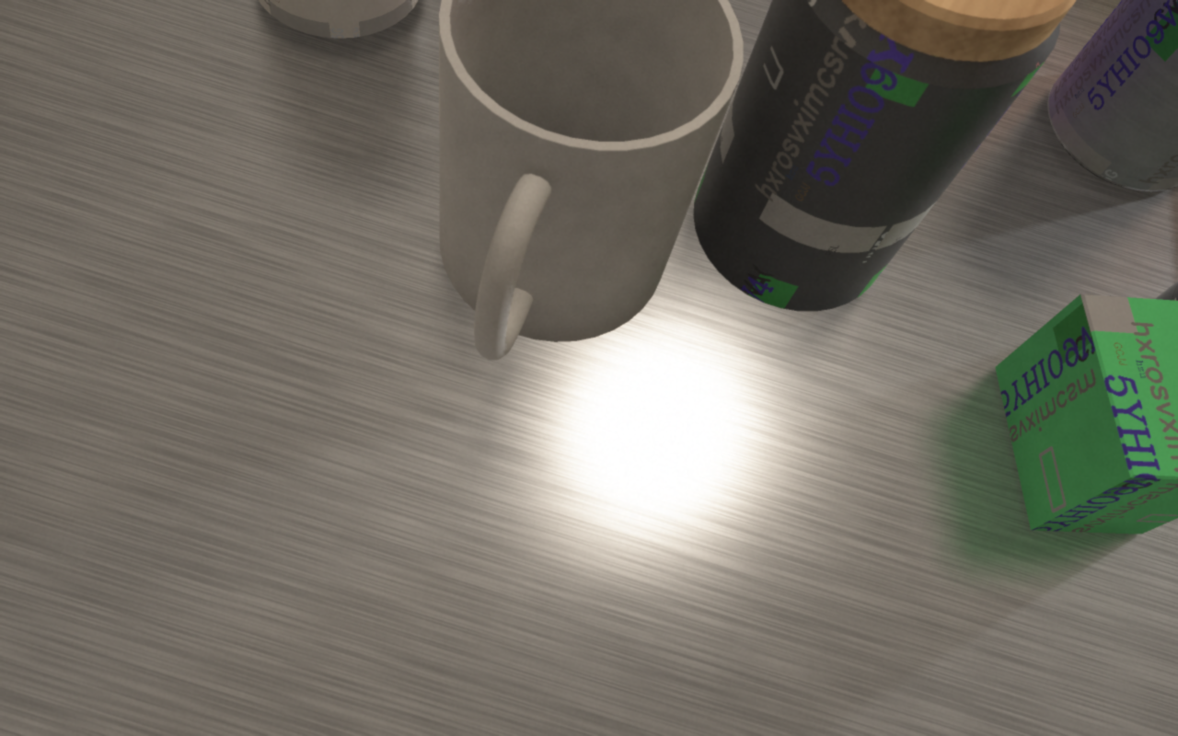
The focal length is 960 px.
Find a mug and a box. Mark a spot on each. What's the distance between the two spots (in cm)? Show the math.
Mug: pixel (577, 182), depth ≈ 27.2 cm
Box: pixel (1097, 416), depth ≈ 31.6 cm
Offset across the image ≈ 18.5 cm
Depth offset = 31.6 - 27.2 = 4.4 cm
Distance = √(offset across the image² + depth offset²) = √(18.5² + 4.4²) = 19.0 cm
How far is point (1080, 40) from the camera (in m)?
0.473
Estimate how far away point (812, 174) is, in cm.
30.5
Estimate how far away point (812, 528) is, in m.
0.339
